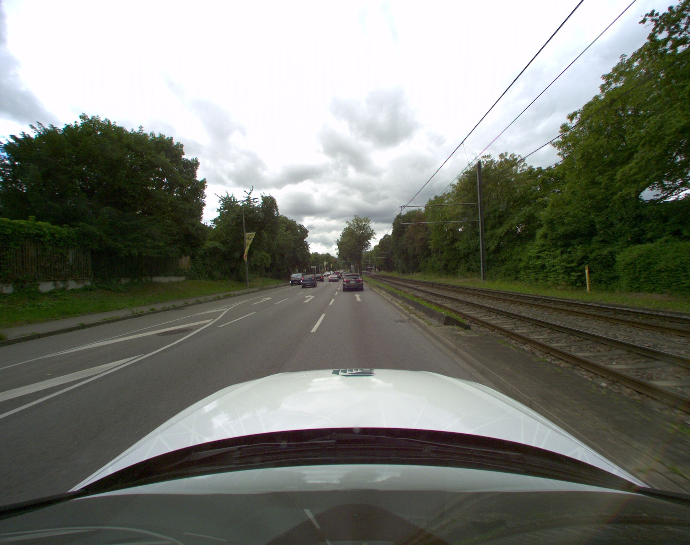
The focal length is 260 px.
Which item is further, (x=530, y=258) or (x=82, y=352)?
(x=530, y=258)

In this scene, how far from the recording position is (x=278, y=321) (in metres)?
8.42

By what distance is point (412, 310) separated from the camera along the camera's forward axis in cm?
919

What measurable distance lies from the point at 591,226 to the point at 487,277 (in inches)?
455

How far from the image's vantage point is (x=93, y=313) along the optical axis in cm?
1228

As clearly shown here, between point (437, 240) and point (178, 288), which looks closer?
point (178, 288)

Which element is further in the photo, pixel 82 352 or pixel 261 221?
pixel 261 221

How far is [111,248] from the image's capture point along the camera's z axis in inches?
626

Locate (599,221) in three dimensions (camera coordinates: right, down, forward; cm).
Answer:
(1294, -253, 1336)

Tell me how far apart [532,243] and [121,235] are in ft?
93.8

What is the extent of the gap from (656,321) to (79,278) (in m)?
24.6

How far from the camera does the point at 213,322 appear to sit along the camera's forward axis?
8778mm

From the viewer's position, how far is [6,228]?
1123 centimetres

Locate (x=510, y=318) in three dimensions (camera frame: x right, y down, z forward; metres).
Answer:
(5.35, 1.58, 8.60)

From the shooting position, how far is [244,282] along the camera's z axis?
117 feet

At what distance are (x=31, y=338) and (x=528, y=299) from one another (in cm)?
1940

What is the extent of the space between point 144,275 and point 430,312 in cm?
2230

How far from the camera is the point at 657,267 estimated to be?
33.0ft

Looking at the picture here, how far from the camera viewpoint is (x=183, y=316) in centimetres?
1110

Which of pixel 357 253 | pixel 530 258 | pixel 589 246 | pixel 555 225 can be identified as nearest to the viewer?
pixel 589 246

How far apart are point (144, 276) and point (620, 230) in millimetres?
30465

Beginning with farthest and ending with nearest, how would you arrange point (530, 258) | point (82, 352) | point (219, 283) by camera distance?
point (219, 283) > point (530, 258) > point (82, 352)

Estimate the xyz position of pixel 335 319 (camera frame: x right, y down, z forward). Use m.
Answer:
(-0.46, 1.58, 8.47)
